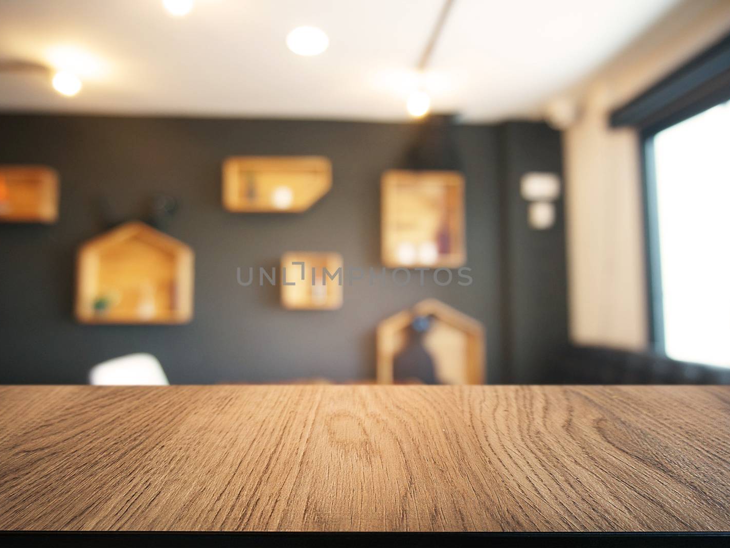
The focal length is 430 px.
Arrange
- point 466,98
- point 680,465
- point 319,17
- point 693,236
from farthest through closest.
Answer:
point 466,98
point 693,236
point 319,17
point 680,465

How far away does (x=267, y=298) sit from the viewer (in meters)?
3.51

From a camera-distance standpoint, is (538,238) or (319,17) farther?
(538,238)

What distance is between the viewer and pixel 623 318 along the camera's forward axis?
3.05 meters

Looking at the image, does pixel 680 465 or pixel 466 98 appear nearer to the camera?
pixel 680 465

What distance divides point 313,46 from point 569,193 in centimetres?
241

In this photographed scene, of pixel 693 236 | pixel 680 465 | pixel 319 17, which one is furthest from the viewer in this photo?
pixel 693 236

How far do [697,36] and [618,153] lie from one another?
816 millimetres

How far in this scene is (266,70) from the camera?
2766 millimetres

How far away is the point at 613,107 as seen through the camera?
3009 millimetres

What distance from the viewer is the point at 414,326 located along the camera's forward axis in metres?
3.52

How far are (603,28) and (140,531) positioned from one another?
116 inches

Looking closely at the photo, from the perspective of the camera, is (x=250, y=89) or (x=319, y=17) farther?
(x=250, y=89)

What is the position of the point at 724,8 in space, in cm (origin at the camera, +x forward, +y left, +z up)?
(219, -177, 131)

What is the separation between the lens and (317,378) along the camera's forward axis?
11.1 ft

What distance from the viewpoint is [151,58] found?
258 cm

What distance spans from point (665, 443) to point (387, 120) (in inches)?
142

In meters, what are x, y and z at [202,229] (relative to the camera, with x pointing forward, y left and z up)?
(3.50, 1.32, 0.36)

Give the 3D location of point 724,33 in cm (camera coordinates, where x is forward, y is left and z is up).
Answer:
(220, -177, 119)

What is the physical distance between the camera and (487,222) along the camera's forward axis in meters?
3.72

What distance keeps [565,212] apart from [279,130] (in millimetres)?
2467

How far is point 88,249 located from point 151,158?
34.2 inches

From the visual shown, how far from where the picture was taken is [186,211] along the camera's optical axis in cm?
349
